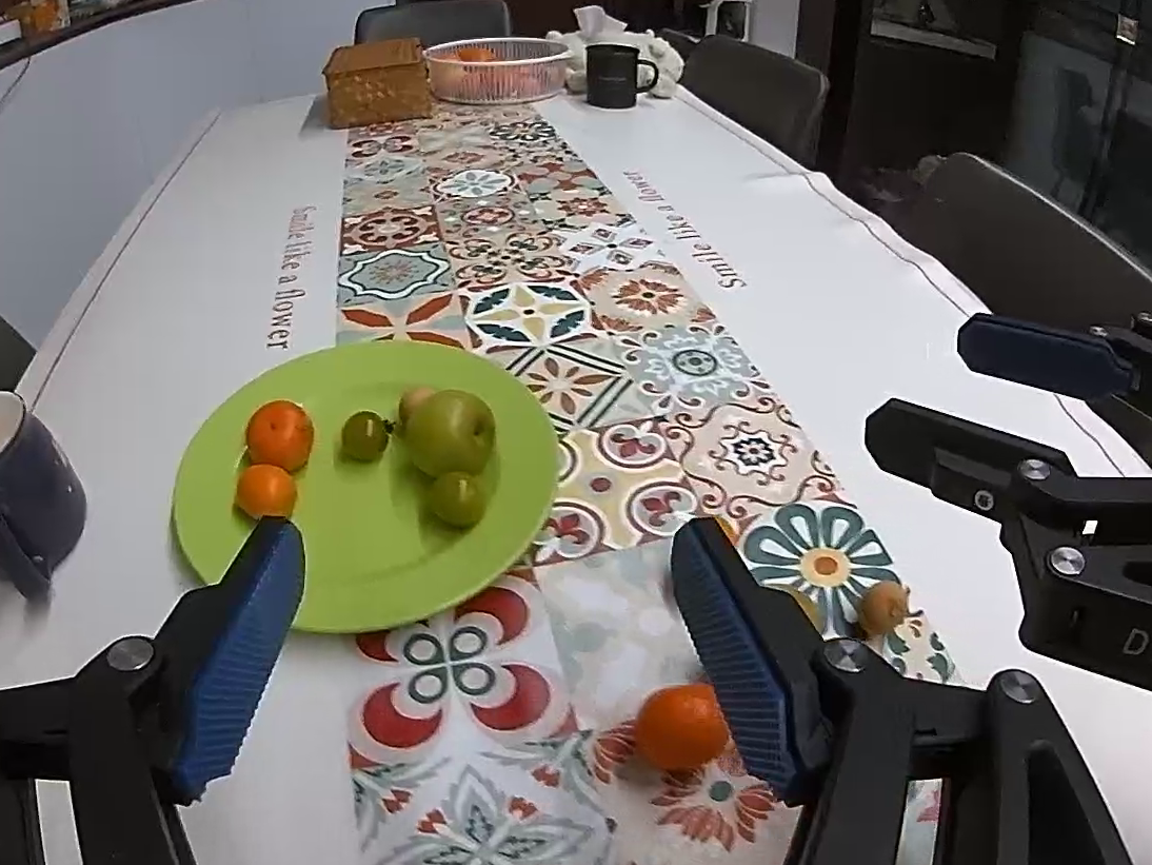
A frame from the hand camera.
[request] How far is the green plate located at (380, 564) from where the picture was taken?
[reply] The green plate located at (380, 564) sits about 31.2 cm away.
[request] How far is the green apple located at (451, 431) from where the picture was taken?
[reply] The green apple located at (451, 431) sits about 33.1 cm away.
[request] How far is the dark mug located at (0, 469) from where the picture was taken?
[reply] The dark mug located at (0, 469) sits about 26.7 cm away.
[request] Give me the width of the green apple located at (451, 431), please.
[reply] It's about 4.7 cm across.
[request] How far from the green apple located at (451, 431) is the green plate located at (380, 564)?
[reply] approx 7.7 cm
